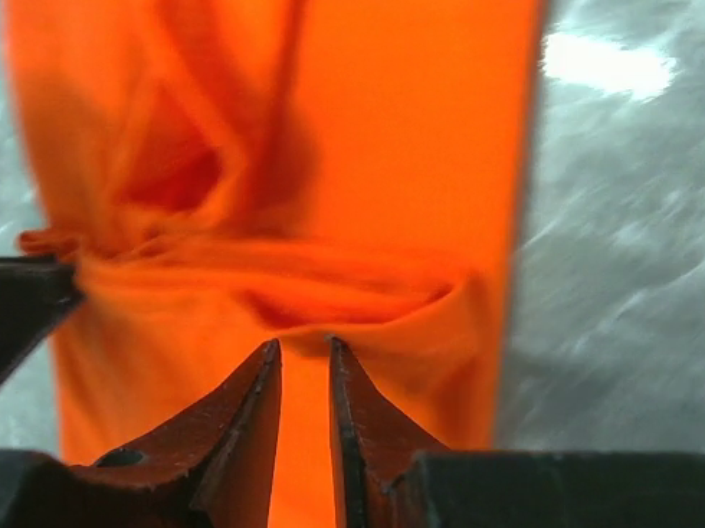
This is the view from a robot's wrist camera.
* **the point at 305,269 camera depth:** 16 cm
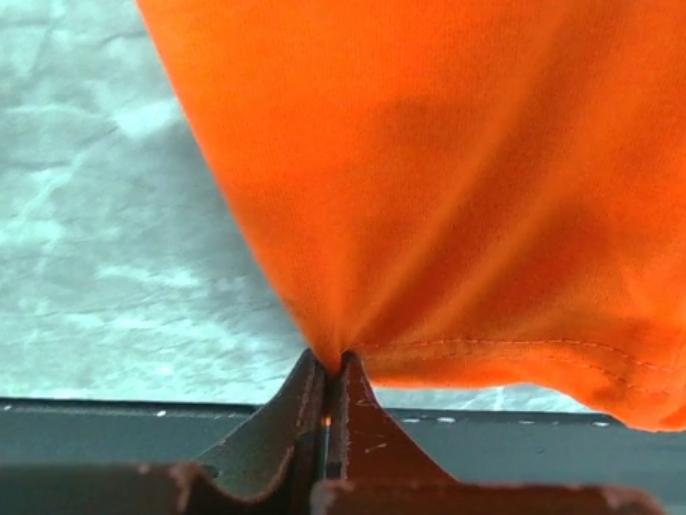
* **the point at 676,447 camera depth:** 20 cm
